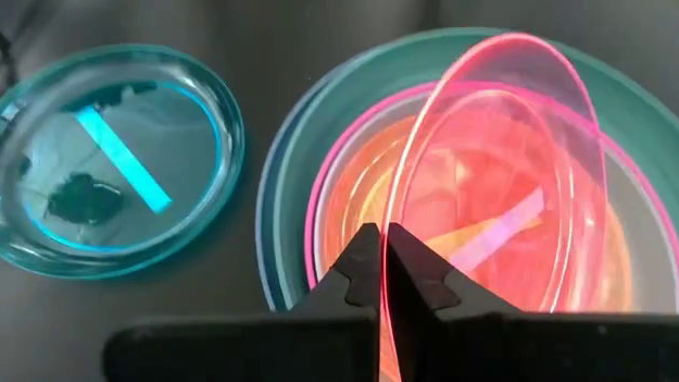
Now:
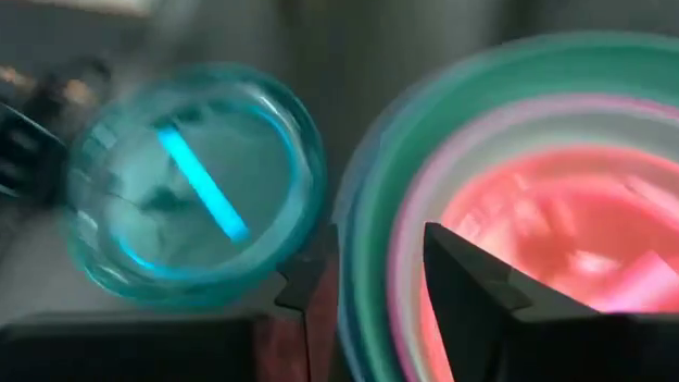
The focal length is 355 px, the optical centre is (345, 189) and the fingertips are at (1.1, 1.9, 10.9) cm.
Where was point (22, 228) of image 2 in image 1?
out of view
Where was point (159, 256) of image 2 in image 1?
[81, 234]
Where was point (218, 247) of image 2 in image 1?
[145, 223]
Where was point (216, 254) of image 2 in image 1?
[143, 229]
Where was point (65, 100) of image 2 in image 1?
out of view
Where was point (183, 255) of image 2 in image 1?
[107, 232]
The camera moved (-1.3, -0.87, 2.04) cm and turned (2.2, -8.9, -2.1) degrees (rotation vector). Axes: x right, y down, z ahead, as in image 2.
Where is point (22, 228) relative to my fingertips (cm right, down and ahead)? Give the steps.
In image 1: out of view, so can't triangulate
Depth by eye ~ 22.3 cm
Right of the camera ~ -20.6 cm
Down from the camera ~ 2.4 cm
From the fingertips = (right, down, depth) - fingertips = (-20.6, 2.4, 22.3) - (1.1, 1.9, 10.9) = (-21.7, 0.5, 11.4) cm
If I closed now, would that point be between the fingertips? no
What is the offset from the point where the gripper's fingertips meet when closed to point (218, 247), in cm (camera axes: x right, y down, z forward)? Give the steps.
In image 1: (145, 223)
Lens distortion: small
With the camera's turn undone = (145, 223) rotated by (-2.2, 8.9, 2.1) degrees = (210, 228)
Disparity in y = 228 - 247 = -19 px
Pixels from centre = 228 - 189 = 39 px
Depth = (focal length * move down - pixels from centre * move ahead) / disparity = (355 * (-0.87) - 39 * 2.04) / (-19) = (-308.85 - 79.56) / (-19) = -388.41 / (-19) = 20.4 cm
Right of the camera = (x - centre x) * depth / focal length = (218 - 345) * 20.4 / 355 = -7.3 cm
Down from the camera = (y - centre y) * depth / focal length = (247 - 189) * 20.4 / 355 = 3.3 cm
From the fingertips = (right, down, depth) - fingertips = (-7.3, 3.3, 20.4) - (1.1, 1.9, 10.9) = (-8.4, 1.4, 9.5) cm
If I closed now, would that point be between the fingertips? no
